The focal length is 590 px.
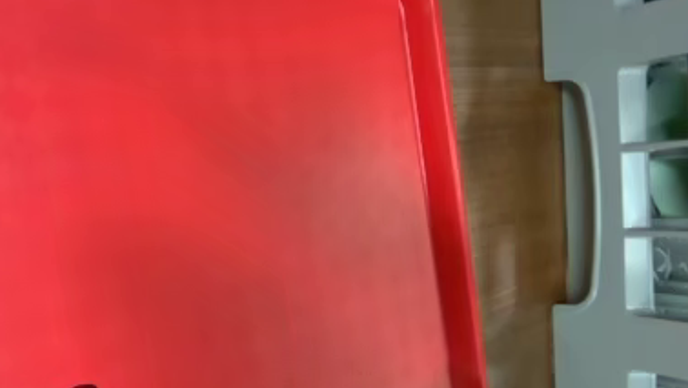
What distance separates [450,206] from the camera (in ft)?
1.068

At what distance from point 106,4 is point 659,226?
0.312 metres

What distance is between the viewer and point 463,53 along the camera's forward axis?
1.151ft

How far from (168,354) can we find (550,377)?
0.259 meters

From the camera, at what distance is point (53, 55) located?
0.232m

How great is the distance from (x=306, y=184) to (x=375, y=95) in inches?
2.47

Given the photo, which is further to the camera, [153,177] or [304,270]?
[304,270]

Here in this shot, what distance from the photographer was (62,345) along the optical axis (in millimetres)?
231

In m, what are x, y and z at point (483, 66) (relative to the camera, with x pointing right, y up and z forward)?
(0.086, 0.078, 0.359)

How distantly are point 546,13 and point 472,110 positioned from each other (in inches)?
3.84

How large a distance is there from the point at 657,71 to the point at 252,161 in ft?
0.813

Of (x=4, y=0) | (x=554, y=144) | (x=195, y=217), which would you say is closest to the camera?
(x=4, y=0)

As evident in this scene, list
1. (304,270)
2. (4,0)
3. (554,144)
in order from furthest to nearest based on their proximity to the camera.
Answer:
1. (554,144)
2. (304,270)
3. (4,0)

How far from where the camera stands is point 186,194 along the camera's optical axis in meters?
0.257

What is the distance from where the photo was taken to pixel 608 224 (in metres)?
0.353

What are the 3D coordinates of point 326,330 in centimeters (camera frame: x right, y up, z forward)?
(-0.8, -6.7, 29.2)

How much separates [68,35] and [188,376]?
0.472ft

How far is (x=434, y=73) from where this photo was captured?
32.0 cm

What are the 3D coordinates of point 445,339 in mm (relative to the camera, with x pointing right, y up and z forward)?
(58, -83, 333)

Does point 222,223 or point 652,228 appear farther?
point 652,228

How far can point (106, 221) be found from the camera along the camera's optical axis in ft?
0.787

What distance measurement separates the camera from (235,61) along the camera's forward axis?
0.888ft

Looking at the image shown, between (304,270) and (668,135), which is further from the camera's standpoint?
(668,135)
